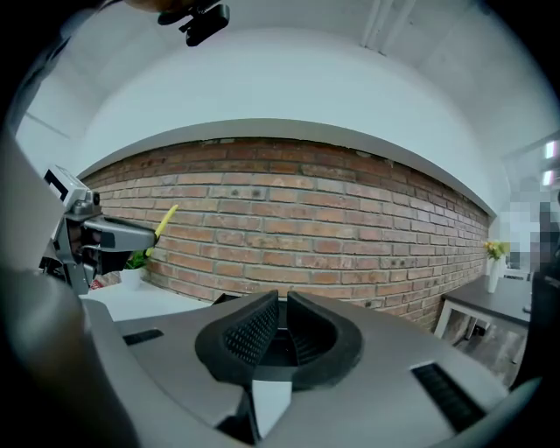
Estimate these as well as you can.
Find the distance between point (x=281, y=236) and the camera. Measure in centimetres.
Seen from the camera, point (x=281, y=236) lies at a depth of 48 centimetres.
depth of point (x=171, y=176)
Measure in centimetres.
The camera is separated from point (x=171, y=176) by 52 centimetres.
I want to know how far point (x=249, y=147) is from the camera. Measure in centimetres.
The camera sees point (x=249, y=147) at a depth of 52 centimetres.
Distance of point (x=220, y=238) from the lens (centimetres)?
Relative to the camera, point (x=220, y=238) sits at a depth of 48 centimetres.
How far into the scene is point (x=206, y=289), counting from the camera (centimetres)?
Point (x=206, y=289) lies at roughly 47 centimetres from the camera.
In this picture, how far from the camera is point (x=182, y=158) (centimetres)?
Along the camera's viewing axis, point (x=182, y=158) is 52 centimetres out.
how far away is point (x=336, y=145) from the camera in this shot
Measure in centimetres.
The depth at point (x=336, y=145) is 51 centimetres.
